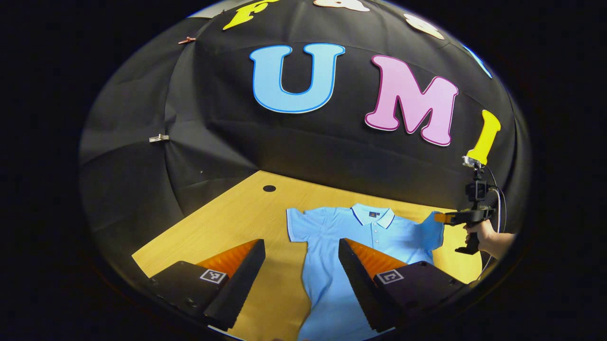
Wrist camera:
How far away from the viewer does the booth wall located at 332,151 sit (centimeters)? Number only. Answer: 53
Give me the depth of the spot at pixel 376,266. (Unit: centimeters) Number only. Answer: 8
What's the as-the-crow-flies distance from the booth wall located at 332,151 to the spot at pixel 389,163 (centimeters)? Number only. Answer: 21
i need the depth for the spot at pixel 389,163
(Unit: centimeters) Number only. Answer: 48
